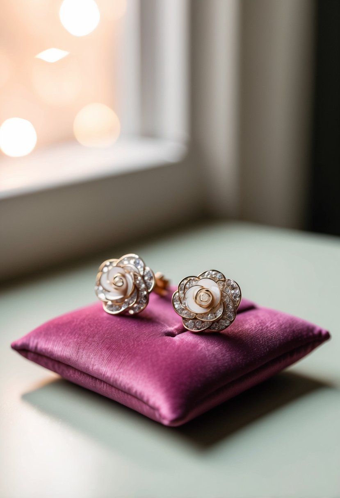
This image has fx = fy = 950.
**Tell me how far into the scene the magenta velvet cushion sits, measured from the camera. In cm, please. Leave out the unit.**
26.6

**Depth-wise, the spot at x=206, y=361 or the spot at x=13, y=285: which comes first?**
spot at x=206, y=361

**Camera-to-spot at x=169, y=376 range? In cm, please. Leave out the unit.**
25.8

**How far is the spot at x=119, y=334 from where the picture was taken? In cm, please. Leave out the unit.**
28.0

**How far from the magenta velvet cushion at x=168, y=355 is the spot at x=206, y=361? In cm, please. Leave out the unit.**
1.1

